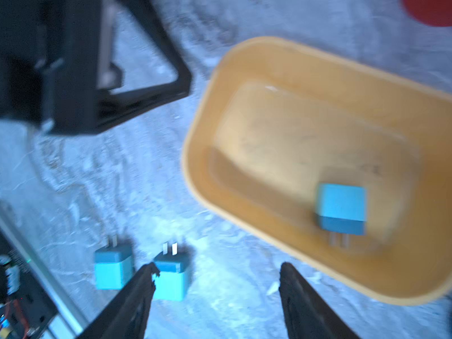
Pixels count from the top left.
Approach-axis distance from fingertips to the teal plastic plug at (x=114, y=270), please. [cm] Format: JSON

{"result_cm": 9.5}

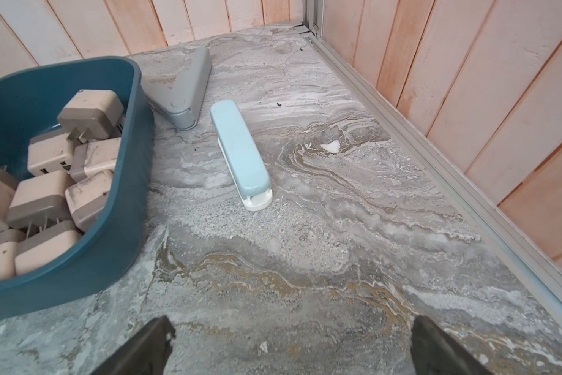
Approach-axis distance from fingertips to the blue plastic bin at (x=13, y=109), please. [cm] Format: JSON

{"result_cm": 21.9}

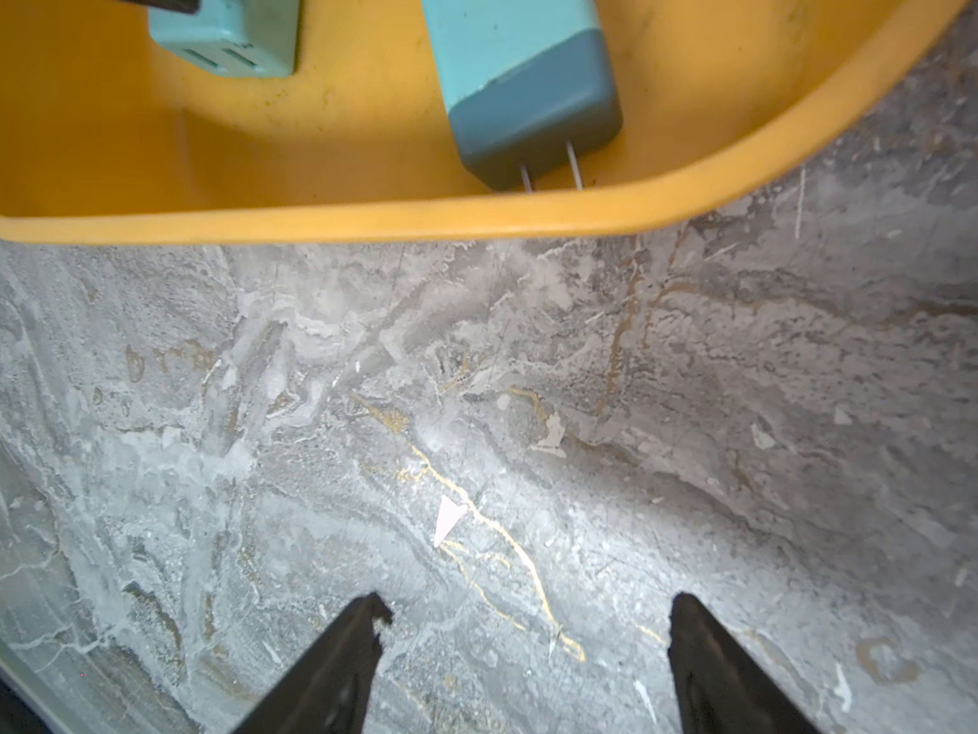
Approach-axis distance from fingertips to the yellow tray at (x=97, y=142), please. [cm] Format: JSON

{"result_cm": 10.5}

